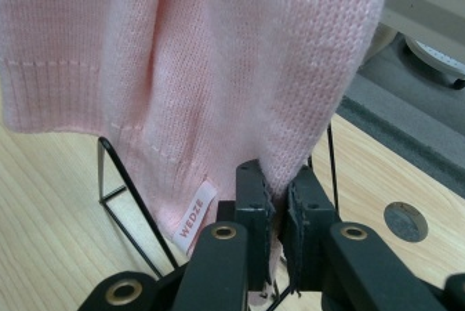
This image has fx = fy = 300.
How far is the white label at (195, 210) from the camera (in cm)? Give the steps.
True size ~ 4.2 cm
Edge pixels: (178, 247), (209, 183)
Size in pixels = sqrt((209 - 178)**2 + (247 - 183)**2) = 71 px
Depth = focal length * true size / size in pixels = 300 * 4.2 / 71 = 17.7 cm
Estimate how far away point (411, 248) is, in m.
0.31
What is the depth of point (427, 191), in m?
0.36
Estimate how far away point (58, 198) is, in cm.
30.1
